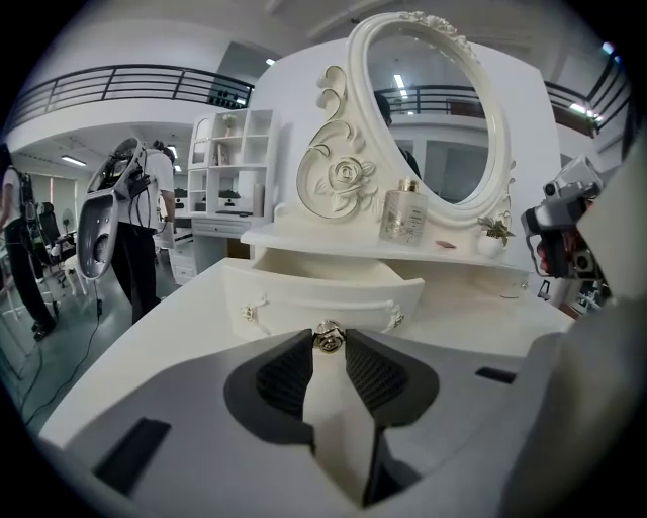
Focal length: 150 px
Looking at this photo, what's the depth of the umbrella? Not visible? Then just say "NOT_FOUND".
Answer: NOT_FOUND
